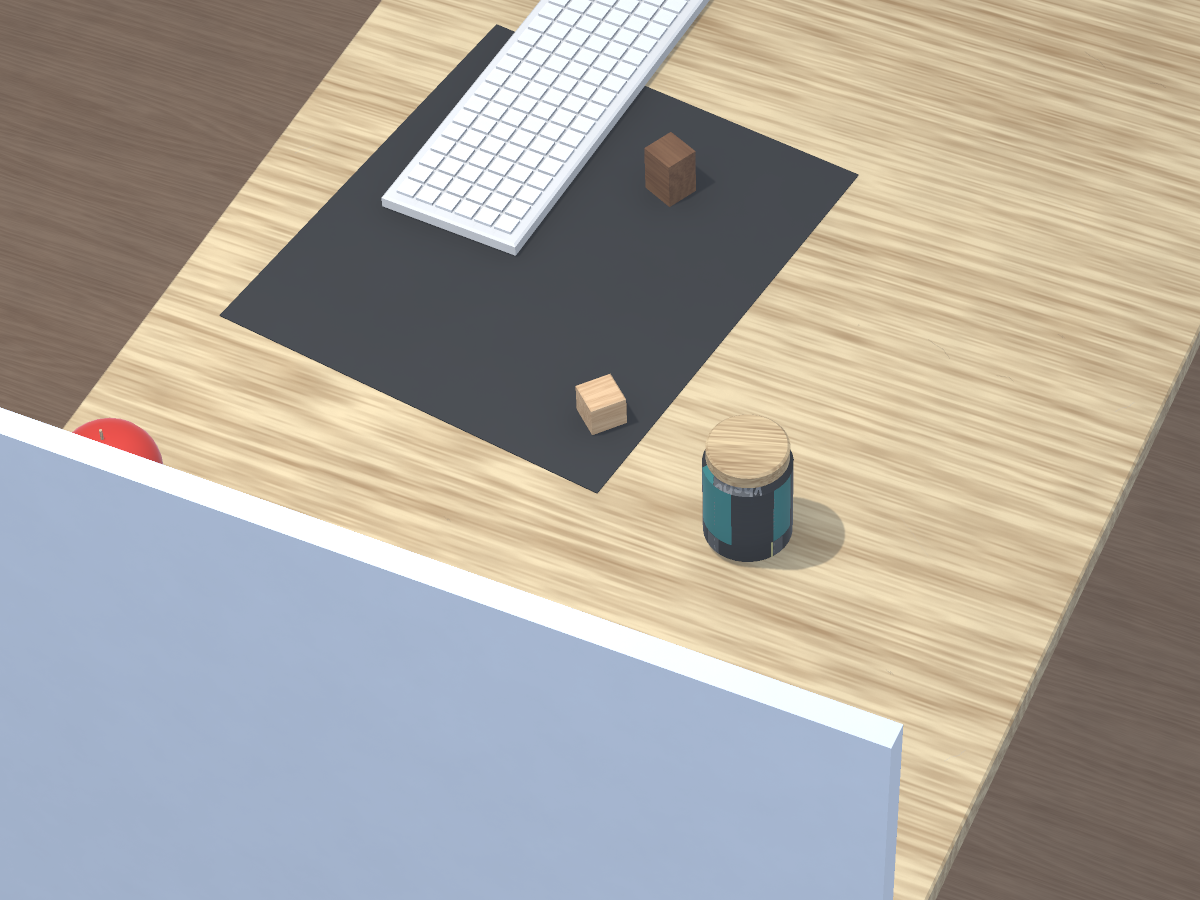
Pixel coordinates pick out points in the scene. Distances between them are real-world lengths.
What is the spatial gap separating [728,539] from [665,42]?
1.896ft

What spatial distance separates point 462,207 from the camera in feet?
9.455

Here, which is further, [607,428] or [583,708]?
[607,428]

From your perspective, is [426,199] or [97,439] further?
[426,199]

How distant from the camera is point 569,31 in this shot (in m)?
3.023

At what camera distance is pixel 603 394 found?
107.14 inches

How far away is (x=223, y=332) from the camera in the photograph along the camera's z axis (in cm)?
282.2

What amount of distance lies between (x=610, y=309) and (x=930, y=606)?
1.308 ft

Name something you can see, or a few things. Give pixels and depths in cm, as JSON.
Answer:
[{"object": "block", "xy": [670, 169], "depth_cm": 286.6}, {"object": "cube", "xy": [601, 404], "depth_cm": 271.5}]

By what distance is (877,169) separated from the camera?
9.583 feet

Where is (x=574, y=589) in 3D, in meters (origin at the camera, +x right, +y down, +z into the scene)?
(-0.020, 0.107, 2.634)

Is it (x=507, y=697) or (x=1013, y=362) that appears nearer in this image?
(x=507, y=697)

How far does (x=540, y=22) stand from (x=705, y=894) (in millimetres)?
987

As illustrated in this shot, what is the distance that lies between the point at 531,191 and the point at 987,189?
38.6 cm

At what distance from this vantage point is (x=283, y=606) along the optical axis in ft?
7.530

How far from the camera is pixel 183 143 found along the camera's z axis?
392.9 cm

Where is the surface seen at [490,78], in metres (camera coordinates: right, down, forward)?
(-0.095, -0.324, 2.984)

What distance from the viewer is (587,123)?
115.87 inches
